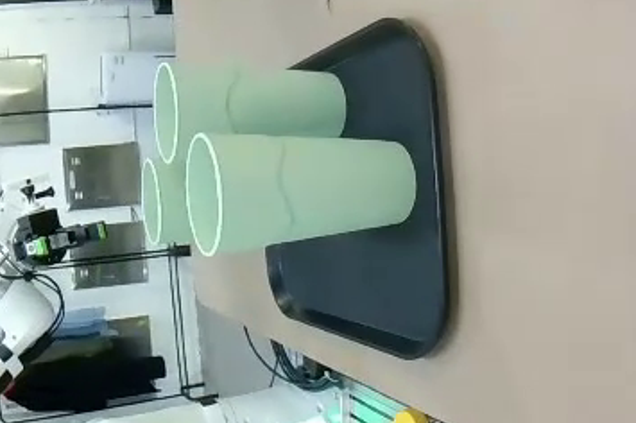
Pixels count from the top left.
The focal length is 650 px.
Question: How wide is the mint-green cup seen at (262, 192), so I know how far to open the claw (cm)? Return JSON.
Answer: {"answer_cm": 7.1}

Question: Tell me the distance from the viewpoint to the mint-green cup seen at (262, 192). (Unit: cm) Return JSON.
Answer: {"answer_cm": 43.0}

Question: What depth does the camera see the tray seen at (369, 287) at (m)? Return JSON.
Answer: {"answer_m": 0.562}

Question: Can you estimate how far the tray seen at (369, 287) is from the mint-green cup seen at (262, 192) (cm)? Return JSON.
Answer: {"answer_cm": 17.6}

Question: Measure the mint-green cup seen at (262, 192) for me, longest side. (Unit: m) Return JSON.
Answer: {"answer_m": 0.173}

